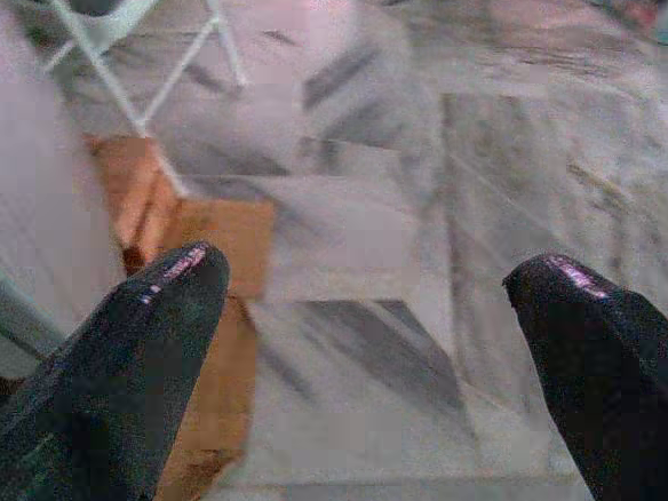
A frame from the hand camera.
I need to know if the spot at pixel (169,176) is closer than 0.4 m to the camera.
Nope.
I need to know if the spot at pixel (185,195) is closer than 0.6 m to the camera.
Nope.
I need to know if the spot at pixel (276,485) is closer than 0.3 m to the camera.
Nope.
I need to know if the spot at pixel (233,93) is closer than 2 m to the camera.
Yep.
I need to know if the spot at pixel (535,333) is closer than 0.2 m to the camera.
Yep.
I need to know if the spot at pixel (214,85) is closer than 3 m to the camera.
Yep.
